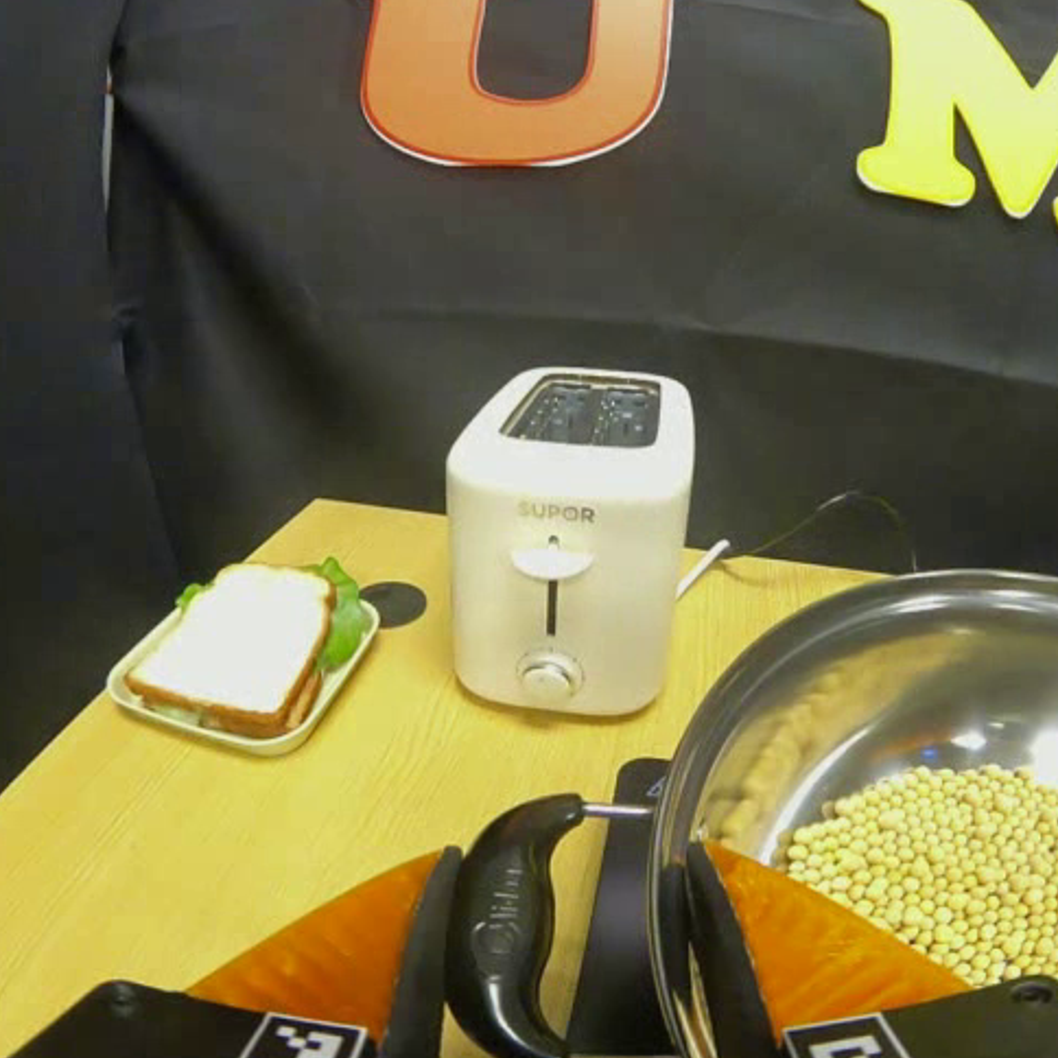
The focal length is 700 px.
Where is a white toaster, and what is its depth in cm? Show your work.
Location: (586, 556)
Edges: (449, 525), (683, 551)
Span in pixels = √((683 - 449)² + (551 - 525)²) = 235 px
True span ≈ 12.7 cm
Distance from the camera = focal length · true span / span in pixels = 700 · 12.7 / 235 = 37.8 cm
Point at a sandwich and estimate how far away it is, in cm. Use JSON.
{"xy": [226, 676], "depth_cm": 40.5}
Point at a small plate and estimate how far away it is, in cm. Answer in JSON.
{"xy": [285, 742], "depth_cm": 38.9}
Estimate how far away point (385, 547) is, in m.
0.642
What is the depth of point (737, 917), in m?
0.103
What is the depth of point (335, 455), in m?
0.703
